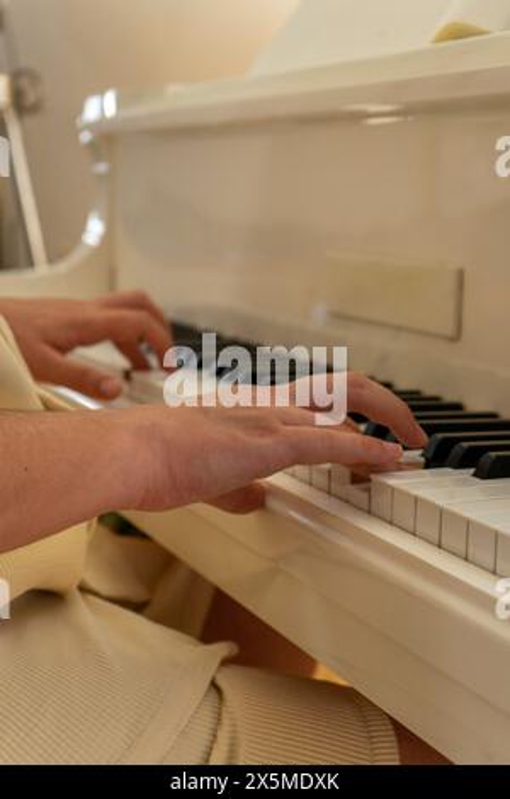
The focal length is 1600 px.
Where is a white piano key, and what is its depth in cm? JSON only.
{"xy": [395, 481], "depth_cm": 92.7}
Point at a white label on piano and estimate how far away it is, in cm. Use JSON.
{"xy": [395, 294], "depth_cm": 118.3}
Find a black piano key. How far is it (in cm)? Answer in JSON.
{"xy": [429, 420], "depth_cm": 103.5}
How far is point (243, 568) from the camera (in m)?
1.057
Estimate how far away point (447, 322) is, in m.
1.130
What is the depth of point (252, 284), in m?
1.407
